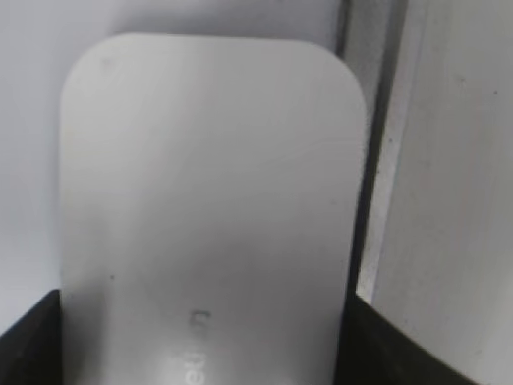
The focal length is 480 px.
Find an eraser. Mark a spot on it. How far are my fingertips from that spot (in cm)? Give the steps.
Where the fingertips would meet: at (196, 318), depth ≈ 12.1 cm
Eraser: at (208, 177), depth ≈ 9.8 cm
Ahead = object depth - fingertip depth = 9.8 - 12.1 = -2.3 cm
Right of the fingertips ≈ 0.3 cm
Down from the fingertips ≈ -3.4 cm
Distance = sqrt(ahead^2 + right^2 + down^2) = sqrt((-2.3)^2 + 0.3^2 + (-3.4)^2) = 4.1 cm
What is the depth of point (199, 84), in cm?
9.5
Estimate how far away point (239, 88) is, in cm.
9.5
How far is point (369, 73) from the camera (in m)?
0.121
